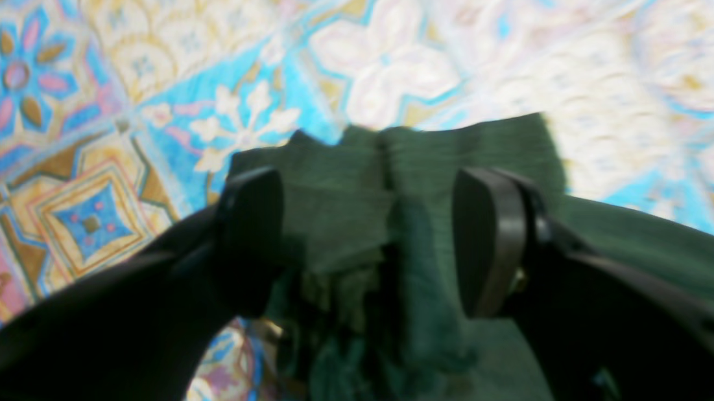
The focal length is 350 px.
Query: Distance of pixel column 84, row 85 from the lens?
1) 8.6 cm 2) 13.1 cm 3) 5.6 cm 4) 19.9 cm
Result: 4
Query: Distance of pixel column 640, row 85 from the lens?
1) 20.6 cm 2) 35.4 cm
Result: 1
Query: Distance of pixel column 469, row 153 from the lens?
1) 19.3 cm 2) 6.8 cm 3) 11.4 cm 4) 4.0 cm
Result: 1
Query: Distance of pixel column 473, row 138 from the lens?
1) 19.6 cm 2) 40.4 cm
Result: 1
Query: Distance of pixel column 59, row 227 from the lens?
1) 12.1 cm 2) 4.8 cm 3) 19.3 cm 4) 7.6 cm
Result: 3
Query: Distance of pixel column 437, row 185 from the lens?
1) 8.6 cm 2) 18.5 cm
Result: 2
